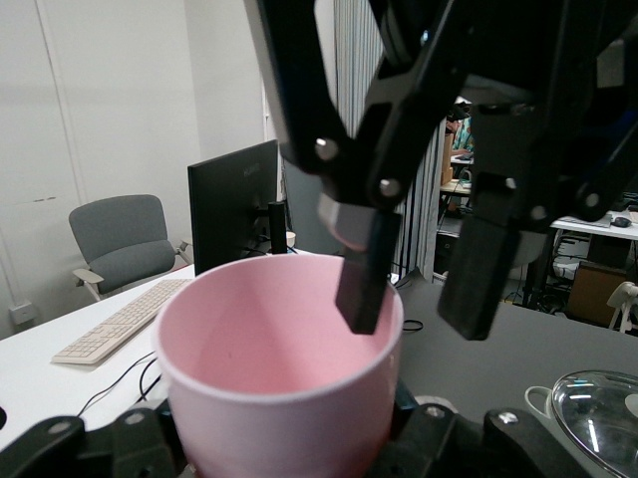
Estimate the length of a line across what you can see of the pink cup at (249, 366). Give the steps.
Actual size ≈ 5.8 cm
Opposite edges: (160, 366), (397, 366)
Size in pixels = 397 − 160 = 237 px
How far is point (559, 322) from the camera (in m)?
1.043
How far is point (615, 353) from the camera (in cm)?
91.2
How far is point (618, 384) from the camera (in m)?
0.601
